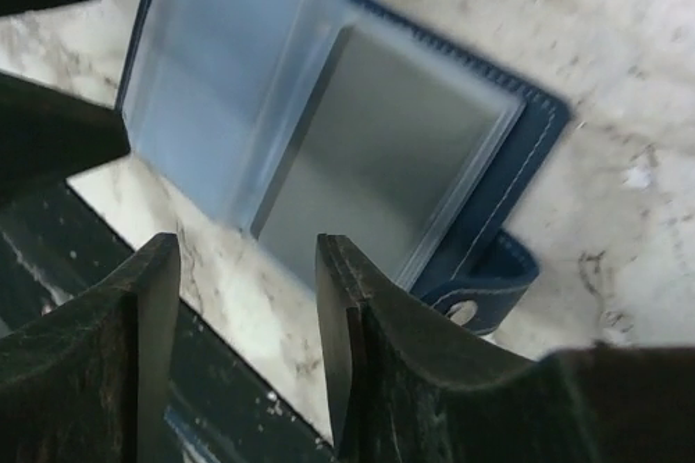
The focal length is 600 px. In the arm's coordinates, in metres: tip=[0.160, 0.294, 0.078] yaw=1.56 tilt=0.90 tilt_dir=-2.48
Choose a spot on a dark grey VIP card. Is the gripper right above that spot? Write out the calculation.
Dark grey VIP card: at (405, 124)
Where the gripper would land: (359, 198)
Gap right in the image ≈ 0.015 m
Gap up in the image ≈ 0.025 m
Image right, in the arm's axes = (cos(yaw), sin(yaw)) = (cos(1.56), sin(1.56)) = (0.011, 1.000)
Image up, in the arm's axes = (-sin(yaw), cos(yaw)) = (-1.000, 0.011)
Move = gap right × image right + gap up × image up = 0.015 × (0.011, 1.000) + 0.025 × (-1.000, 0.011) = (-0.025, 0.015) m
Goal = tip + move = (0.160, 0.294) + (-0.025, 0.015) = (0.135, 0.309) m
Length of the move = √((-0.025)² + 0.015²) = 0.029 m
Lined up (within 0.02 m)? 0.029 ≥ 0.02, so no
